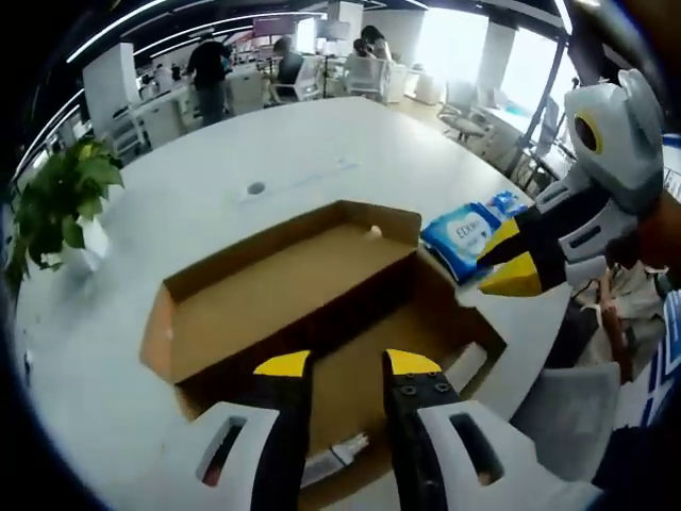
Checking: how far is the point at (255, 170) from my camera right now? Around 46.7 cm
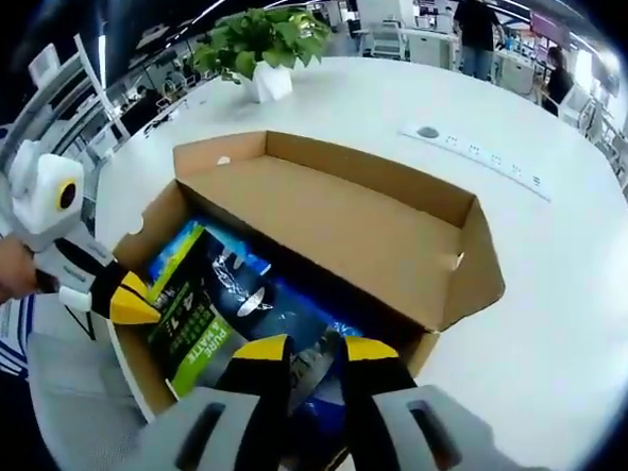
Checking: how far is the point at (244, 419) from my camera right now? Around 4.5 cm
